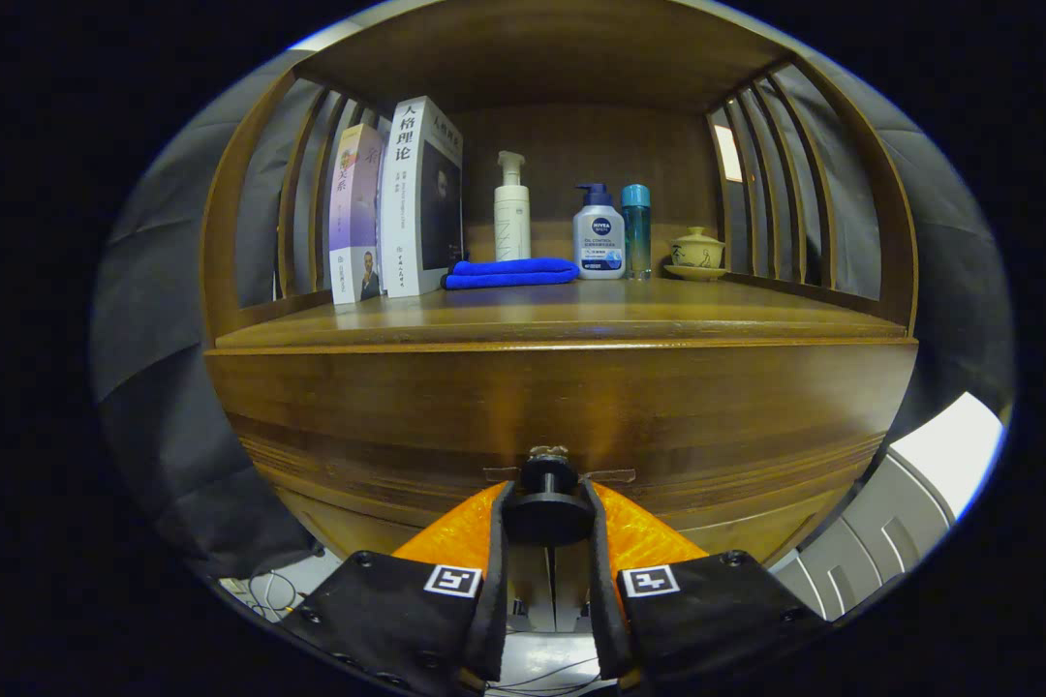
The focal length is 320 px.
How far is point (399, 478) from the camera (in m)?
0.160
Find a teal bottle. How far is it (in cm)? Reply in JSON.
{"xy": [636, 227], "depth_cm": 34.7}
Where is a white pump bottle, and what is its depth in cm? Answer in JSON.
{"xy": [511, 208], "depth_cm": 32.8}
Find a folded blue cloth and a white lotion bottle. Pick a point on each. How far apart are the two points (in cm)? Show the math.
Folded blue cloth: pixel (510, 273), depth ~ 31.0 cm
White lotion bottle: pixel (599, 237), depth ~ 33.8 cm
Difference across the image ~ 11.3 cm
Depth difference = 33.8 - 31.0 = 2.8 cm
Total distance = sqrt(difference across the image**2 + depth difference**2) = sqrt(11.3**2 + 2.8**2) = 11.6 cm
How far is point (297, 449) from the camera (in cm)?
15.9
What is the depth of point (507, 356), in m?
0.135
